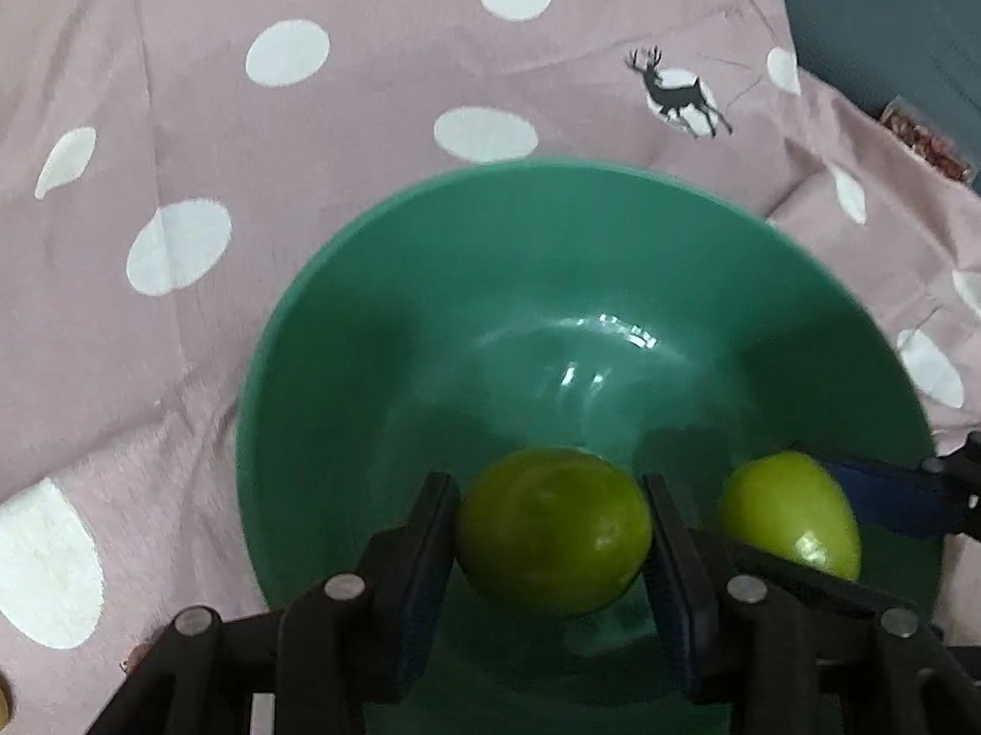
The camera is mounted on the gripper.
Input: in terms of distance from the camera, is the green fruit at (552, 525) farther or closer than the green bowl at (557, 303)?
(1) closer
(2) farther
Output: 1
Input: Is the green fruit at (552, 525) thinner than 0.07 m across?
(1) No
(2) Yes
Output: 2
Input: Relative to where the green bowl at (557, 303) is in the frame, is the green fruit at (552, 525) up or down?
(1) down
(2) up
Output: 1
